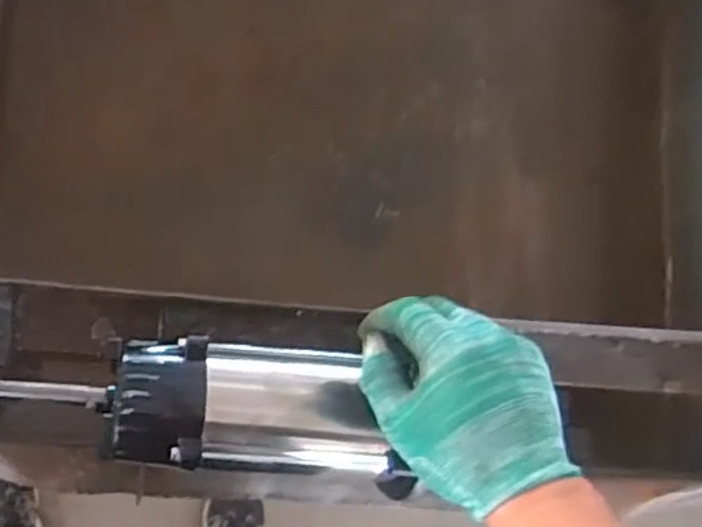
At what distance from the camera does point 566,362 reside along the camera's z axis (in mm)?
688

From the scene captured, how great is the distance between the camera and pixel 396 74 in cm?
83.2

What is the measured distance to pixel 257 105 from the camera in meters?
0.813

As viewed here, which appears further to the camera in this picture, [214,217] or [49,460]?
[214,217]

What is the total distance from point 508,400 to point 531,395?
0.059ft

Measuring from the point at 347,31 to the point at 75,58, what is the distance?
28.6 cm

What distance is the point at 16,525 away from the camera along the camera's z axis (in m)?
1.107

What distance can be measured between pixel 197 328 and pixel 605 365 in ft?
1.175

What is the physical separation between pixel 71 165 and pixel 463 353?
20.03 inches

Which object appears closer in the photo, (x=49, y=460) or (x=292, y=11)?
(x=49, y=460)

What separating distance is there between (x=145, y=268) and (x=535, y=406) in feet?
1.542

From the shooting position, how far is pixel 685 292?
833 mm

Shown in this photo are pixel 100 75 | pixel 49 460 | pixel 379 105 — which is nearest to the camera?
pixel 49 460

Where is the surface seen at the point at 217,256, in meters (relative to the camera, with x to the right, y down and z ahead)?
(-0.149, -0.006, 0.800)

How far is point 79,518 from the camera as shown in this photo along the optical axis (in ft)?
4.041

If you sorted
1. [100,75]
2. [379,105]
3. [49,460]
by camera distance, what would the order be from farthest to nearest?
[379,105] > [100,75] > [49,460]

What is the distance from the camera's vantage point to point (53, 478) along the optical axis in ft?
1.712

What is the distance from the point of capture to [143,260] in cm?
77.5

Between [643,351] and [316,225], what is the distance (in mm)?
332

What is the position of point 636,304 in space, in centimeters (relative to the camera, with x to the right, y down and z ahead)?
(29.5, 4.9, 89.0)

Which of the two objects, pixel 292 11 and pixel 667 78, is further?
pixel 667 78

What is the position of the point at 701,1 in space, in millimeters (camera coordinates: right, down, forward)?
(333, -255, 860)

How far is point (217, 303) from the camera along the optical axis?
56.6 cm
